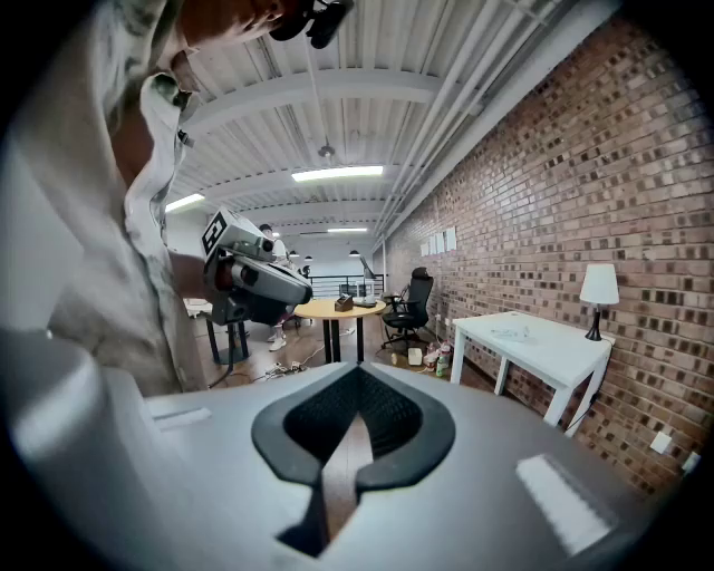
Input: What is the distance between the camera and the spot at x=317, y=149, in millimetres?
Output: 2104
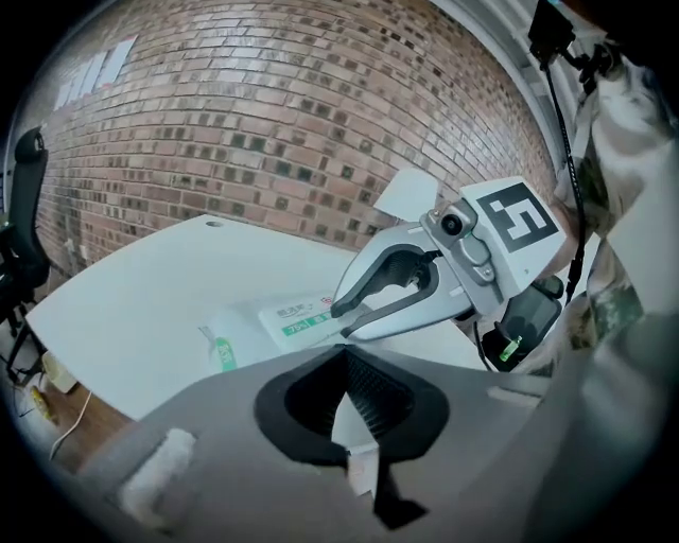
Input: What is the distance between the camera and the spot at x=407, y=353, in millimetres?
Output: 230
